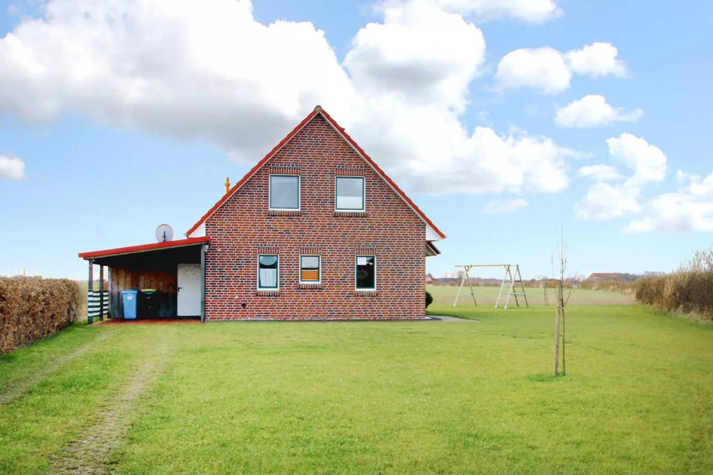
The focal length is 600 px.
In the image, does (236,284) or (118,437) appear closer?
(118,437)

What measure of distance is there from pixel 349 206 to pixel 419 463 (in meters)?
17.6

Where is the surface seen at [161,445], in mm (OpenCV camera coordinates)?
(-2141, 2287, 6629)

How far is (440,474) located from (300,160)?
18.1 m

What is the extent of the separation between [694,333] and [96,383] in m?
18.4

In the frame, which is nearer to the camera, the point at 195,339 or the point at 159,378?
the point at 159,378

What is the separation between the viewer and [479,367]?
1153 cm

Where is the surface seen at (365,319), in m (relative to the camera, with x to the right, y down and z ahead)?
(0.33, 3.13, 23.10)

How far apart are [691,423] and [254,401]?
19.2 ft

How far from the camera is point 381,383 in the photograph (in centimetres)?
982

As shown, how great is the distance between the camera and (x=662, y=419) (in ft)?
26.5

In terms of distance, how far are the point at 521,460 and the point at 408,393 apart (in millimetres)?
2983

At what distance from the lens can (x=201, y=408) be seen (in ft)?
26.9

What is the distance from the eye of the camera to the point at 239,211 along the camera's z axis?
22.5 metres

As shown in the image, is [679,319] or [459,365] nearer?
[459,365]

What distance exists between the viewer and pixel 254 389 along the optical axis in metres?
9.26

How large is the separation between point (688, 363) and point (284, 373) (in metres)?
8.74

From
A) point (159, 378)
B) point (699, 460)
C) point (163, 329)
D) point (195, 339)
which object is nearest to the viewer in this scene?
point (699, 460)

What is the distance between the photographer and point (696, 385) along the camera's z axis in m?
10.4

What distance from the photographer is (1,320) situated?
43.4ft

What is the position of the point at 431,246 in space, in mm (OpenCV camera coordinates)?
(3368, 394, 27034)

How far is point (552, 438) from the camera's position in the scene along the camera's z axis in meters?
7.06

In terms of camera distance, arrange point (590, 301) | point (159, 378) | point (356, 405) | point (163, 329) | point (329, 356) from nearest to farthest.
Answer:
1. point (356, 405)
2. point (159, 378)
3. point (329, 356)
4. point (163, 329)
5. point (590, 301)
